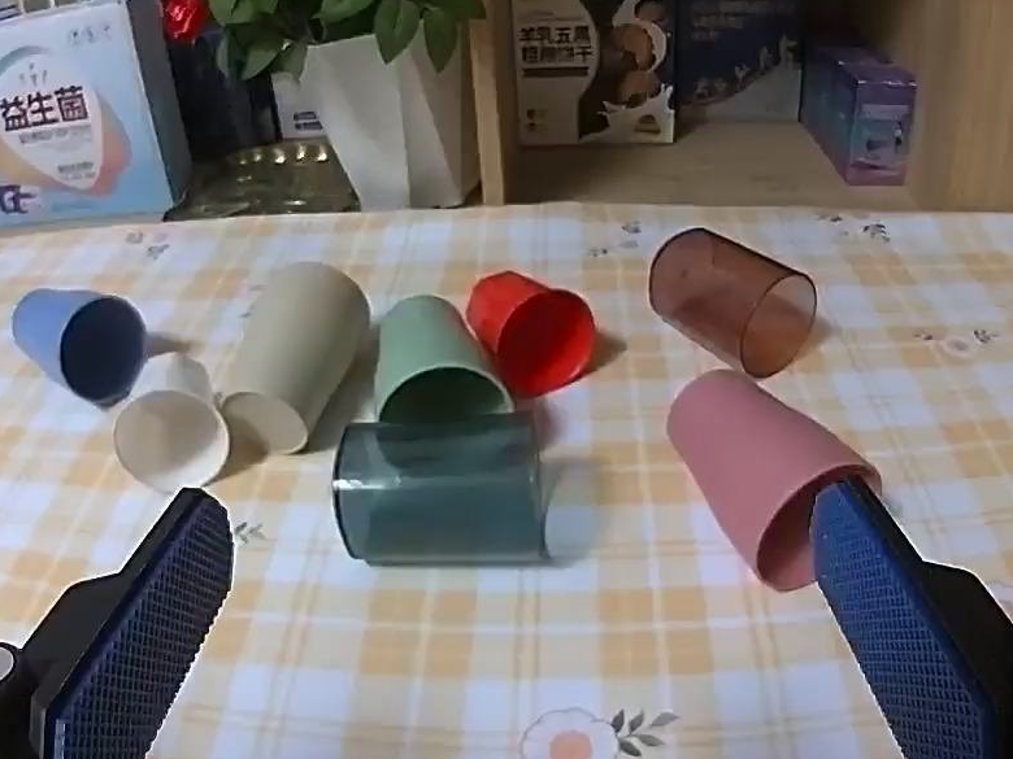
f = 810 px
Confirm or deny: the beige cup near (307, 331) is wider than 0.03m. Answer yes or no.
Yes.
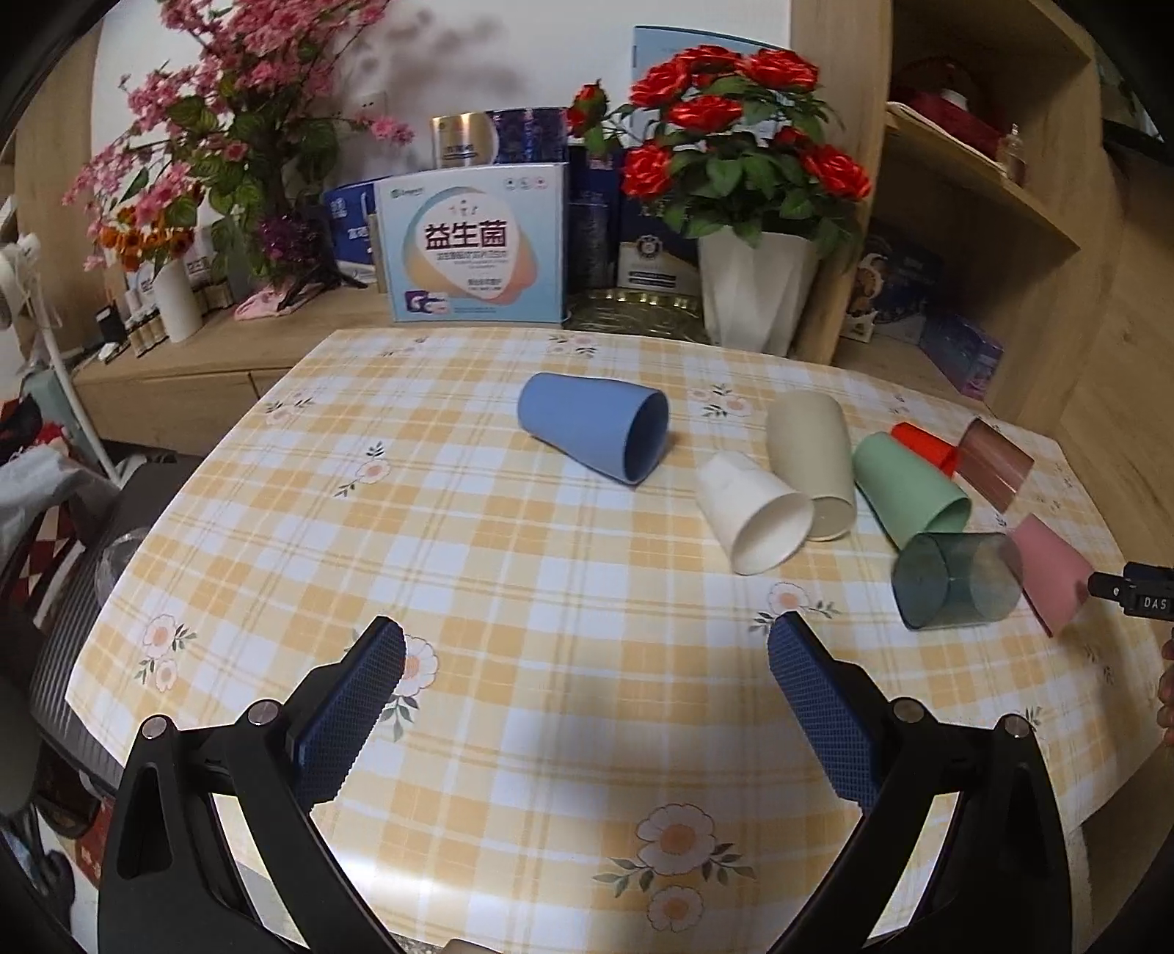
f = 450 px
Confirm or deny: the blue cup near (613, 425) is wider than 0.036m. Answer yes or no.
Yes.
